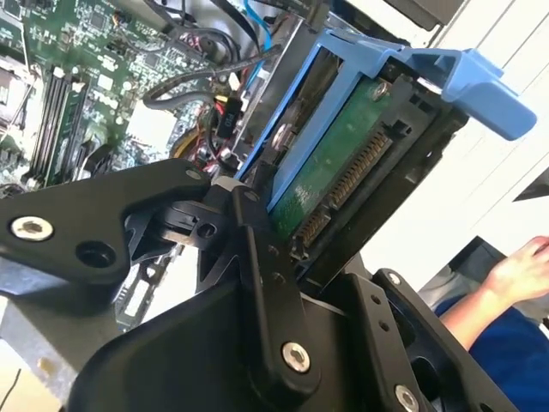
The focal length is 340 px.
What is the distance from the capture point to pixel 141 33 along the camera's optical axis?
33.7cm

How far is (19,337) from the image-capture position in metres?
0.063

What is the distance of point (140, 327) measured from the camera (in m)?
0.064

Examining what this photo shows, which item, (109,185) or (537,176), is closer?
(109,185)

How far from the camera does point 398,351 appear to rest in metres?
0.082

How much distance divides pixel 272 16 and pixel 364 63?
188mm

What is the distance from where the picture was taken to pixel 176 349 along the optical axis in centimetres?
6.3

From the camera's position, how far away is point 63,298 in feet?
0.210

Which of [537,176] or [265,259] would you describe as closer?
[265,259]

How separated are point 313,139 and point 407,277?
457 millimetres

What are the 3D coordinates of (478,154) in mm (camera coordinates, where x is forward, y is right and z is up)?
(409, 249, 61)

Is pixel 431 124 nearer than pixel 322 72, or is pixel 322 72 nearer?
pixel 431 124

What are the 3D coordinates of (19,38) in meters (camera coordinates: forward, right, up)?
(0.341, -0.258, 0.169)

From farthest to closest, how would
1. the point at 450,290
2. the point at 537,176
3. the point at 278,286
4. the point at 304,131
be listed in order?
the point at 450,290
the point at 537,176
the point at 304,131
the point at 278,286

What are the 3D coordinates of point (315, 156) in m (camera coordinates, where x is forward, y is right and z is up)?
(0.115, 0.014, 0.016)

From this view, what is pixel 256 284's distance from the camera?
0.077m

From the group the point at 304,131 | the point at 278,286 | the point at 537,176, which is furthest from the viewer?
the point at 537,176

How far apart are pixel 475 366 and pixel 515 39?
38.2 cm

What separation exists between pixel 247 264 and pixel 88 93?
36.8cm

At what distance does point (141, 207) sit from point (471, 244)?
92.6cm

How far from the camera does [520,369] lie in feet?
2.322

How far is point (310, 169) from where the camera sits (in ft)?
0.378

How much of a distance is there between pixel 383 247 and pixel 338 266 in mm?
402
